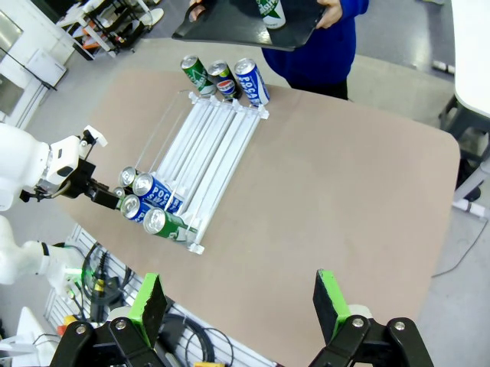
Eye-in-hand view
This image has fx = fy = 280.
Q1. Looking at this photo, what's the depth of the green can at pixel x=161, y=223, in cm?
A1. 50.3

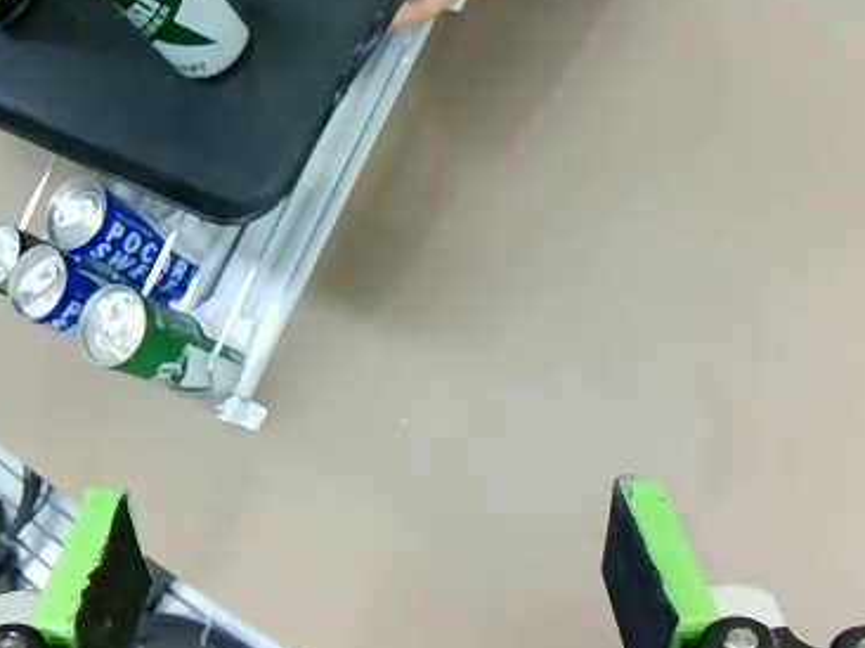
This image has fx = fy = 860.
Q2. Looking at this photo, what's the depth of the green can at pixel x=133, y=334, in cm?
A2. 50.4

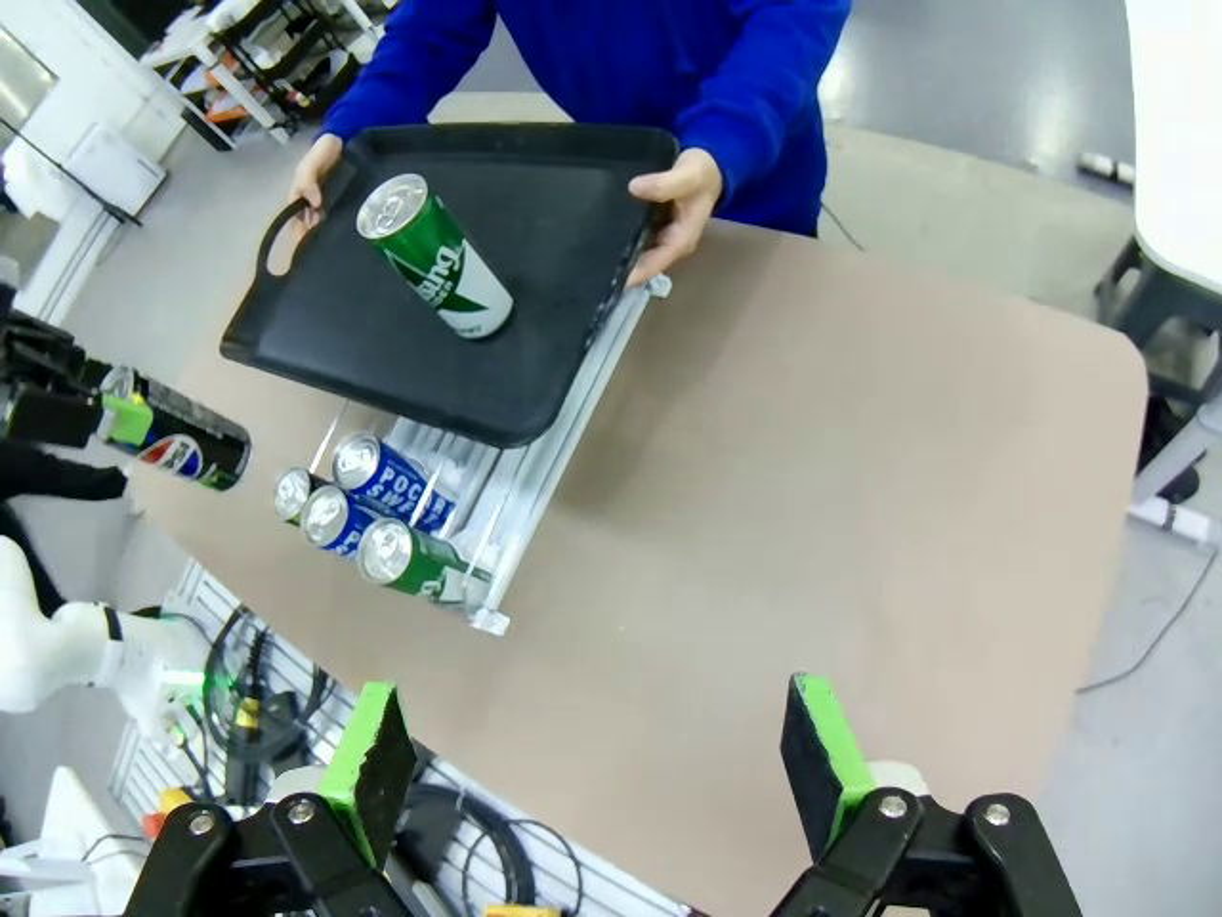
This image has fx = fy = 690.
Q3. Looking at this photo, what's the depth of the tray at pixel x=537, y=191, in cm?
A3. 55.6

